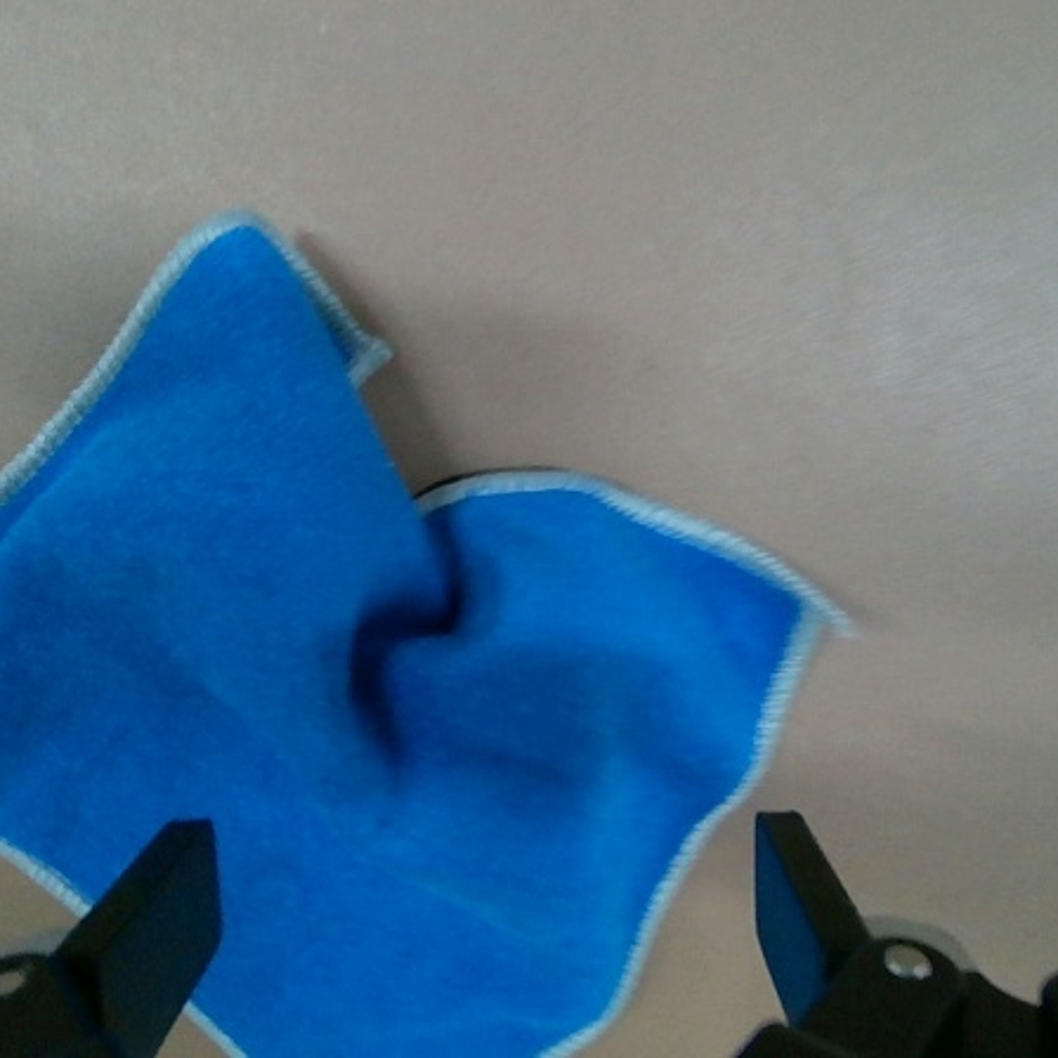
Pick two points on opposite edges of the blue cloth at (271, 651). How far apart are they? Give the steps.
True size ~ 20.6 cm
Opposite edges: (1, 475), (661, 907)
Size in pixels = sqrt((661 - 1)**2 + (907 - 475)**2) = 789 px
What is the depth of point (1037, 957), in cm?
24.3
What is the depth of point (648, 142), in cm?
21.4
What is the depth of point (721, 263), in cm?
21.7
